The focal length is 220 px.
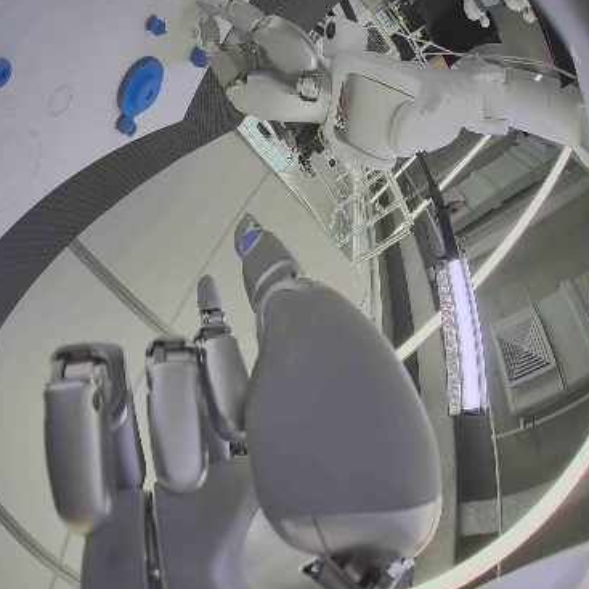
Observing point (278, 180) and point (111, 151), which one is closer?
point (111, 151)

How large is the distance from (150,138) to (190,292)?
824mm

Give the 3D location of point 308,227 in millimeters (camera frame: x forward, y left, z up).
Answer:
(1405, -97, 351)

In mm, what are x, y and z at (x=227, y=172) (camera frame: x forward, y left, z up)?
(1114, 359, 554)

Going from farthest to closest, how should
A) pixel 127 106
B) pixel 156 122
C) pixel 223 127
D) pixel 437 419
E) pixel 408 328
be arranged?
1. pixel 408 328
2. pixel 437 419
3. pixel 223 127
4. pixel 156 122
5. pixel 127 106

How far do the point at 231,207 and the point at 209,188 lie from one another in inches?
5.90

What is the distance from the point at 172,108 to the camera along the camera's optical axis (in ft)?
0.816

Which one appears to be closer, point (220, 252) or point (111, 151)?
point (111, 151)

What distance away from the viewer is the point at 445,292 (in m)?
0.593

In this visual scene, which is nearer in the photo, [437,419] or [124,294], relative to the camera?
[124,294]

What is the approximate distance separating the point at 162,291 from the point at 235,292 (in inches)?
14.97

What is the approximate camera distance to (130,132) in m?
0.177

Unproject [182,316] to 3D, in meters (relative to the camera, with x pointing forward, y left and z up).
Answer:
(0.976, 0.552, -0.082)

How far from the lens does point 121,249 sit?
2.576ft

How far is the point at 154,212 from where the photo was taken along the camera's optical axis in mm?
886

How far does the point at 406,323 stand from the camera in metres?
2.387

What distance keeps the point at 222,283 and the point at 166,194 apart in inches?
18.49

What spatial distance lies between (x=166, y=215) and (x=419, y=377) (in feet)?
7.979

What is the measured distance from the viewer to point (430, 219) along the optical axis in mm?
2645

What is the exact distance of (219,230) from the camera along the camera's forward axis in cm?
109.2

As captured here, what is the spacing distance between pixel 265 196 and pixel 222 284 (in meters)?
0.500

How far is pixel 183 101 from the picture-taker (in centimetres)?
26.2

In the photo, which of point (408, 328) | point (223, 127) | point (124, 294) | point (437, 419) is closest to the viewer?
point (223, 127)
